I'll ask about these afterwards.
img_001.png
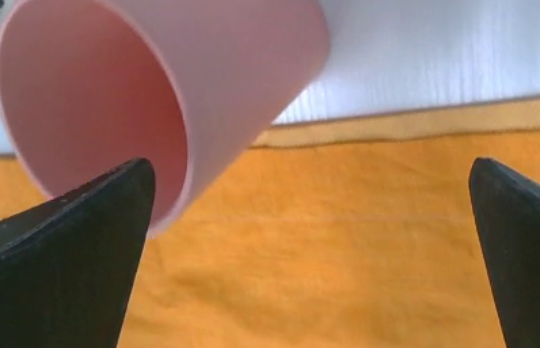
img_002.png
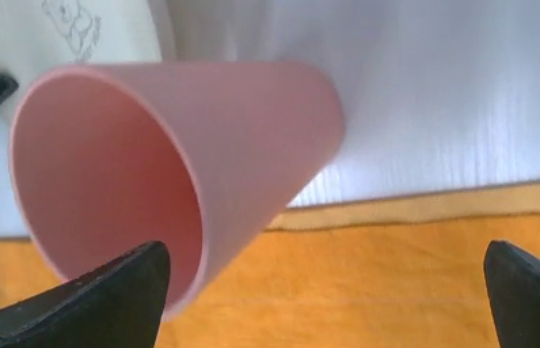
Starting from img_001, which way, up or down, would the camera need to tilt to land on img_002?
up
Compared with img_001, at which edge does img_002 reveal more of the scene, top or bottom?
top
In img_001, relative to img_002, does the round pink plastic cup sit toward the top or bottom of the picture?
top
